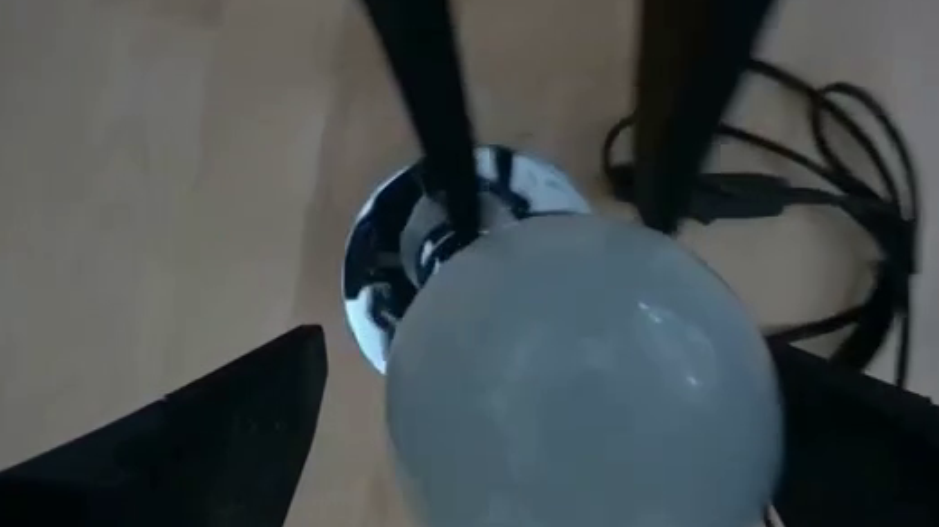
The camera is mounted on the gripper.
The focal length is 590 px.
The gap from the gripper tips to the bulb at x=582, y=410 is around 36 millimetres.
